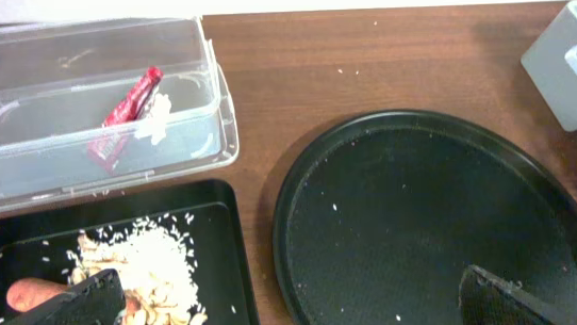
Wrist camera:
Q: Which would the camera see as farther away: the carrot near <30, 293> or the point at <338, 102>?
A: the point at <338, 102>
Q: How far away from the viewer does the point at <232, 270> sit? Report lengths in centimeters.
A: about 36.6 centimetres
Q: Could you check if the point at <80, 88> is closer to the camera than 40 centimetres?
A: no
Q: So is the point at <171, 175> further from the camera than 70 centimetres, would you say?
A: no
Q: The carrot near <30, 293> to the point at <80, 88>, how far? Report lengths in centimeters.
A: about 29.8 centimetres
Q: More than 18 centimetres between the camera and the point at <182, 146>?
A: yes
Q: What distance is the point at <44, 221> from the camera at? Report lengths in centimeters.
A: about 36.8 centimetres
Q: For this image, is the point at <564, 199> less than 93 centimetres away from the camera?
A: yes
